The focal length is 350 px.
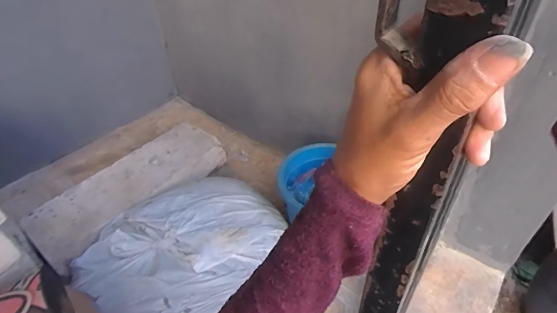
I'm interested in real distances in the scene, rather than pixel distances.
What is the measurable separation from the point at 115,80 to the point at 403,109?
1.59m

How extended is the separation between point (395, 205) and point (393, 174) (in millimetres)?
58

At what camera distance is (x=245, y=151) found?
4.265ft

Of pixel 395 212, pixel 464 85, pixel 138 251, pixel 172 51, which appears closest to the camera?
pixel 464 85

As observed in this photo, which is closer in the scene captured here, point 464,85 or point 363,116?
point 464,85

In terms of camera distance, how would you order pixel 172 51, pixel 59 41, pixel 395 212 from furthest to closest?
pixel 172 51 → pixel 59 41 → pixel 395 212

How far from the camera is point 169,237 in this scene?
2.891 feet

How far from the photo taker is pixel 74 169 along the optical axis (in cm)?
127.3

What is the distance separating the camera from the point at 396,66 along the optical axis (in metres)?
0.19

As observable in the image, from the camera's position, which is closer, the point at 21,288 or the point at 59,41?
the point at 21,288

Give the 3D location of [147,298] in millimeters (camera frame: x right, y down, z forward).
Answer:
(-294, 319, 786)

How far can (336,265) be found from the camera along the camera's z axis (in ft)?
0.81

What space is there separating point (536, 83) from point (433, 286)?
0.54 meters

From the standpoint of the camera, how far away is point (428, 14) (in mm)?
162

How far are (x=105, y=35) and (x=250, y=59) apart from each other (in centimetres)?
62.9

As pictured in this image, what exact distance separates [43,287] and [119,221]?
1.025 feet

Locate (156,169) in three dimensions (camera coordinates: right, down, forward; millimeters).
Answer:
(-388, 40, 1110)

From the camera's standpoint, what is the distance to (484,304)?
0.85 metres

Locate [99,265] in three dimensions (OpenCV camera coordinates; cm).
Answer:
(-43.9, 26.7, 85.9)

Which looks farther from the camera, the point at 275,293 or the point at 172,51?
the point at 172,51

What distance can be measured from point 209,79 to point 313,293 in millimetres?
1215

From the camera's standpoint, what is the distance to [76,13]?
3.992ft

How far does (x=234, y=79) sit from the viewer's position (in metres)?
1.27
